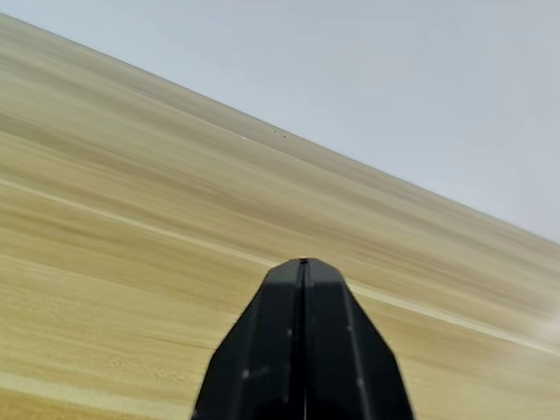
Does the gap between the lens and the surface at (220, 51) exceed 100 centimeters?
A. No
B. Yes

A

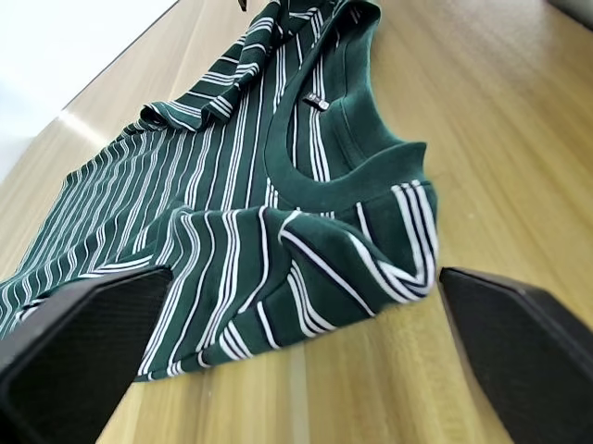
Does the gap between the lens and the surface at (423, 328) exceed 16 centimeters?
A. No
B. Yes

A

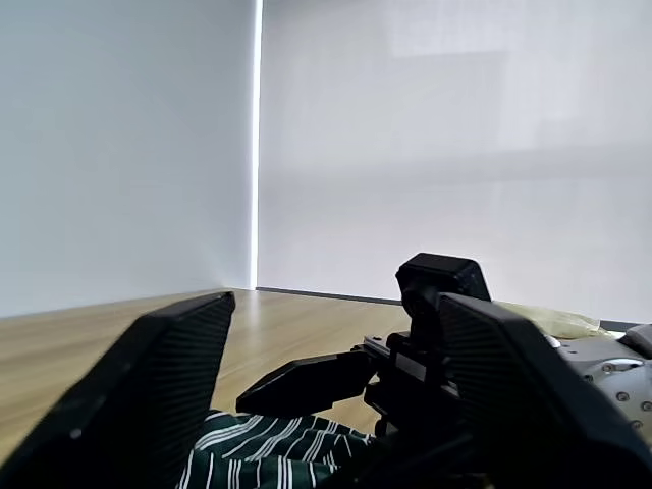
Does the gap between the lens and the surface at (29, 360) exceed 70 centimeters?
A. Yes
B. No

B

